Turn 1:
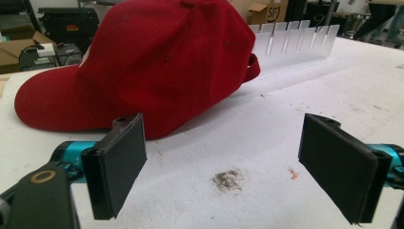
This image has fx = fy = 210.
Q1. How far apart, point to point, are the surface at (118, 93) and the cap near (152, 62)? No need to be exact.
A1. 0.04 m

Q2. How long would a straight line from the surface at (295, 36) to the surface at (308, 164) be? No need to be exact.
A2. 0.32 m

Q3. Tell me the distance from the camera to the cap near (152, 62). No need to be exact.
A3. 0.19 m

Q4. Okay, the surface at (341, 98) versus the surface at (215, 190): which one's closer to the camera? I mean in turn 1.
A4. the surface at (215, 190)

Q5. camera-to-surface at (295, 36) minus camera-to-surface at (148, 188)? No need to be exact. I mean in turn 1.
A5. 0.19 m

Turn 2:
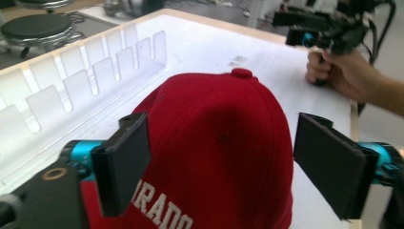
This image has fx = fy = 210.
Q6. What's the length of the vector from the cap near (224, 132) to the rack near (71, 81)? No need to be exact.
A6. 0.20 m

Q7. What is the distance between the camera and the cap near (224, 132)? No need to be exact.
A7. 0.13 m

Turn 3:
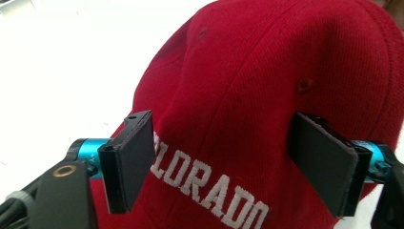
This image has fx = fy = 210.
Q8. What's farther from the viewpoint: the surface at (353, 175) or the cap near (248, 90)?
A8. the cap near (248, 90)

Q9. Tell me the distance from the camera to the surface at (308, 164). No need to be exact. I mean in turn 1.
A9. 0.10 m

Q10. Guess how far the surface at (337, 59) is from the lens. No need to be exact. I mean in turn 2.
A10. 0.32 m

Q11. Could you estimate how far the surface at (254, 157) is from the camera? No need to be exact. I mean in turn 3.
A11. 0.10 m

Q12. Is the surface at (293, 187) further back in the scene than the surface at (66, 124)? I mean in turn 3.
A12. no

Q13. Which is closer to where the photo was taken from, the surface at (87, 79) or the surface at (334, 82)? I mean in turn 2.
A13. the surface at (87, 79)

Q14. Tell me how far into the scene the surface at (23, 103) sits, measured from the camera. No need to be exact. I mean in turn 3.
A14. 0.21 m

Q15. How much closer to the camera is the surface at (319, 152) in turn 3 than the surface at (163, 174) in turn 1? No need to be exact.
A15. 0.09 m

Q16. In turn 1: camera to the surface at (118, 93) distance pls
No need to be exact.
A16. 0.18 m

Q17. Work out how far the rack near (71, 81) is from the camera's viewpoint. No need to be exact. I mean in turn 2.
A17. 0.24 m

